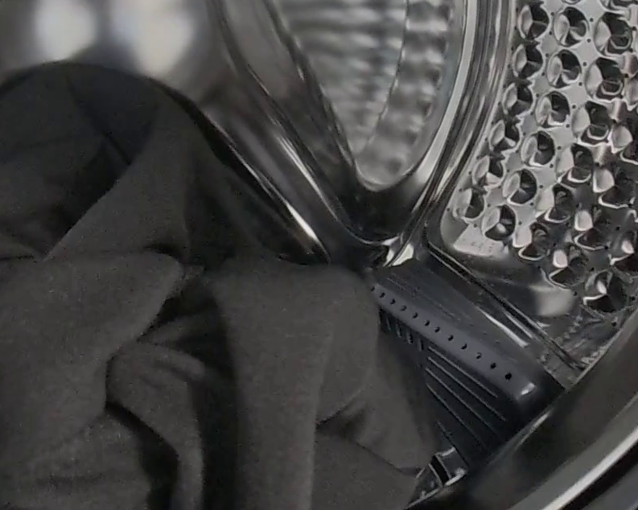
the surface at <441, 286> distance to camera:
28.6 centimeters
the surface at <379, 196> distance to camera:
32.1 centimeters
the surface at <220, 15>/the surface at <501, 19> closer to camera:
the surface at <220, 15>
the surface at <404, 64> z-depth:
28.6 centimeters
depth at the surface at <388, 176>:
31.8 centimeters
the surface at <431, 256> depth value:
32.5 centimeters
